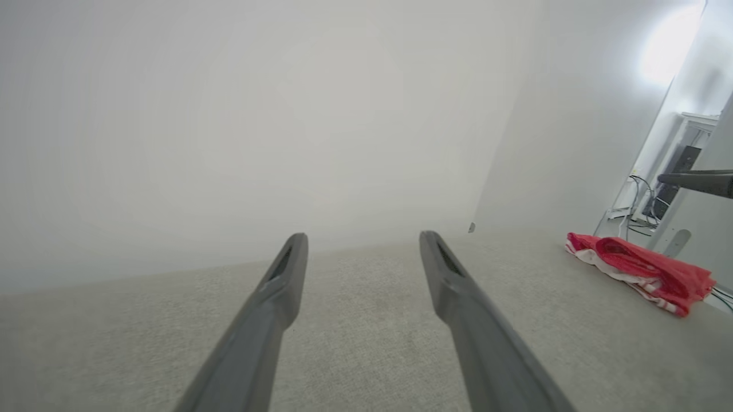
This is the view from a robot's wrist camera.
Q: The spot at (x=440, y=154) nearer to the lens than the spot at (x=269, y=51)?
A: No.
Q: The garment @ (x=641, y=270) nearer to the lens than the spot at (x=144, y=381)?
A: No.
Q: The spot at (x=295, y=306) nearer to the lens than the spot at (x=285, y=99)?
A: Yes.
Q: Report the depth value at the spot at (x=187, y=259).
A: ~17.1 inches.
Q: What is the depth value of the spot at (x=397, y=94)?
A: ~19.4 inches.
Q: Estimate how far the garment @ (x=641, y=270) lies from the spot at (x=285, y=99) in the physical scene.
A: ~21.9 inches.
Q: How long would a straight line from the spot at (x=144, y=381) to the spot at (x=440, y=154) be?
A: ~22.0 inches.
